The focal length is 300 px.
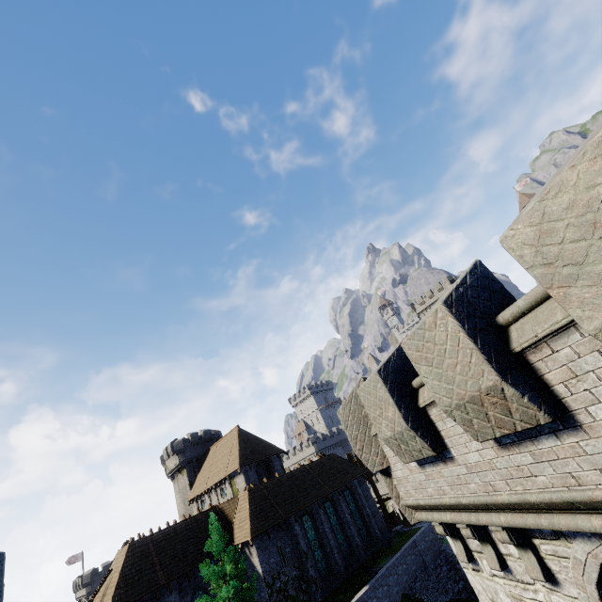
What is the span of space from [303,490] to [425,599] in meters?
12.1

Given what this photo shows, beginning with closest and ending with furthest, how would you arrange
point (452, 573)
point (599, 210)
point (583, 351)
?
point (599, 210)
point (583, 351)
point (452, 573)

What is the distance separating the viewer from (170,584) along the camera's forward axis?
20.9 metres

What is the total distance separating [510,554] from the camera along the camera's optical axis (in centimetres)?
545

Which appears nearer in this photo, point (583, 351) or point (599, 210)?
point (599, 210)

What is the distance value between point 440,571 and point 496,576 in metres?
28.1

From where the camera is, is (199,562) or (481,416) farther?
(199,562)

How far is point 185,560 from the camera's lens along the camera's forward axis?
2255 cm

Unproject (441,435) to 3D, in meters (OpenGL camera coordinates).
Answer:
(2.63, -2.52, -5.62)

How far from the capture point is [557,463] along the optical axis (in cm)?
374

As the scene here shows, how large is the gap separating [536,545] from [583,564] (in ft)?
2.60

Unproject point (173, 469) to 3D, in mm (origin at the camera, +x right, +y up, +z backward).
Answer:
(-19968, -26452, -47156)

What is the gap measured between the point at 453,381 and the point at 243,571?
21.1m

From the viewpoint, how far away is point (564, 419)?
3.53m

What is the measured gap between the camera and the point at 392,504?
173 feet

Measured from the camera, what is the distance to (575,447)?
350 cm

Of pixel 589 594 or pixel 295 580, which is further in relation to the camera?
pixel 295 580

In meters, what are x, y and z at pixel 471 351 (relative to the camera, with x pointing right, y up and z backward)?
(2.20, -0.65, -3.87)

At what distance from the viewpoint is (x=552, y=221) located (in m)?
2.71

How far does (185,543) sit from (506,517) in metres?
27.4

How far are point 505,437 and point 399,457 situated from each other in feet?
9.14

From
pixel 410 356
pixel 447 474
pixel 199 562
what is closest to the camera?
pixel 410 356

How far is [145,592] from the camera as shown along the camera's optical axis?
2005 cm
